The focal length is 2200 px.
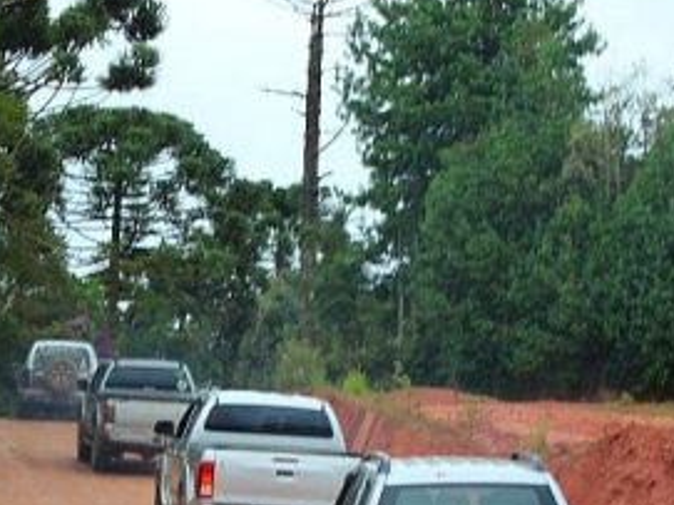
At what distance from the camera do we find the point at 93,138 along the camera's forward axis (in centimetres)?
6668

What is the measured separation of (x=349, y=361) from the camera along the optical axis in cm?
5293

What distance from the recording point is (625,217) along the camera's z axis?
146ft

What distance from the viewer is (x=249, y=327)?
65.5 m

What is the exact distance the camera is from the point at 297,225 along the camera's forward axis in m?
65.0

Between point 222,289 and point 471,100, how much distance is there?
13.9m

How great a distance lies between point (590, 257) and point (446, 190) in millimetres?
4158

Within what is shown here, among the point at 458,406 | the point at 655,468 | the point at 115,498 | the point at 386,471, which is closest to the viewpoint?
the point at 386,471

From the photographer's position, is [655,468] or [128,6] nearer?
[655,468]

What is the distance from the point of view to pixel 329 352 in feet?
174

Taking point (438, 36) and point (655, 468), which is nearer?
point (655, 468)

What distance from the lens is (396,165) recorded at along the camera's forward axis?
56.8 meters

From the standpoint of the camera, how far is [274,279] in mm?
59028

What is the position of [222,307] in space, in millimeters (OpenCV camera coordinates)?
(-3472, 1659, 66650)

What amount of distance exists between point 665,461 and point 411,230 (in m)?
33.0

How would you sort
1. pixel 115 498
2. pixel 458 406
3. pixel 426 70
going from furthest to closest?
pixel 426 70 → pixel 458 406 → pixel 115 498

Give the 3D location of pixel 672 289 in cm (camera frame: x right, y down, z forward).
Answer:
(676, 76, 4479)

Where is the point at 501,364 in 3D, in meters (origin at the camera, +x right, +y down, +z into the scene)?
(3.57, 2.44, 48.06)

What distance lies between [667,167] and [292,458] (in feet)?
80.4

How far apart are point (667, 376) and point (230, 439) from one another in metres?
24.0

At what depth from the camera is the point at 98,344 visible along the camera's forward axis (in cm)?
6550

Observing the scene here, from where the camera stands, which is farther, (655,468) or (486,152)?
(486,152)

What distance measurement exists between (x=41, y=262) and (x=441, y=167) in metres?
11.1
